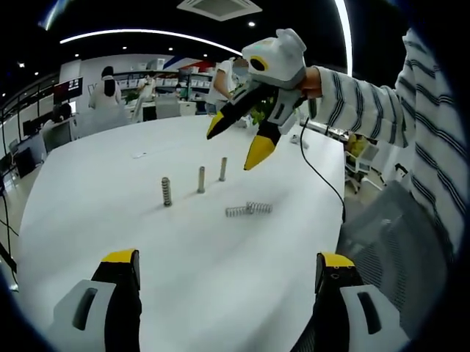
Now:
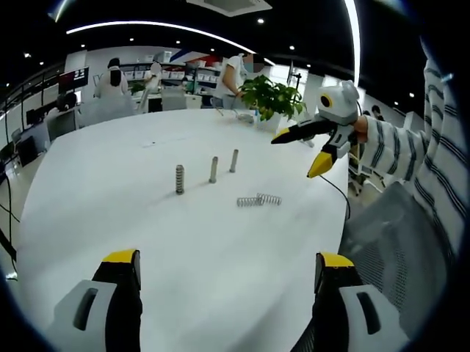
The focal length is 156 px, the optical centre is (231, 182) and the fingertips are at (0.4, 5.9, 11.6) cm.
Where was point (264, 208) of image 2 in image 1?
[254, 217]
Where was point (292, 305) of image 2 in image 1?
[293, 309]
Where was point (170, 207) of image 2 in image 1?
[158, 219]
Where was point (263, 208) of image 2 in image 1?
[253, 217]
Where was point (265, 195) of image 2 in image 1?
[255, 203]
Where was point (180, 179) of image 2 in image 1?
[166, 191]
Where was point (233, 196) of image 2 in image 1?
[222, 206]
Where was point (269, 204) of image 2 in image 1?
[259, 212]
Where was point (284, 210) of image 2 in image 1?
[275, 217]
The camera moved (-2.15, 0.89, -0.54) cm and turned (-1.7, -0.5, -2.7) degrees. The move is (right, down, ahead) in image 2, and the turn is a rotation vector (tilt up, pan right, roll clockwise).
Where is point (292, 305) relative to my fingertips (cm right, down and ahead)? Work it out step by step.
Same point in image 1: (293, 309)
Lens distortion: too large to triangulate
Estimated depth ≈ 14.1 cm
Right of the camera ≈ 7.8 cm
Down from the camera ≈ 15.8 cm
From the fingertips = (right, down, depth) - fingertips = (7.8, 15.8, 14.1) - (0.4, 5.9, 11.6) = (7.4, 9.9, 2.5) cm
Is that point where the fingertips would close? no
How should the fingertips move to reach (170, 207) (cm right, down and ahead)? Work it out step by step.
Same point in image 1: (158, 219)
Lens distortion: too large to triangulate
Estimated depth ≈ 25.6 cm
Right of the camera ≈ -10.7 cm
Down from the camera ≈ 4.3 cm
From the fingertips = (right, down, depth) - fingertips = (-10.7, 4.3, 25.6) - (0.4, 5.9, 11.6) = (-11.1, -1.6, 14.0) cm
Is that point where the fingertips would close? no
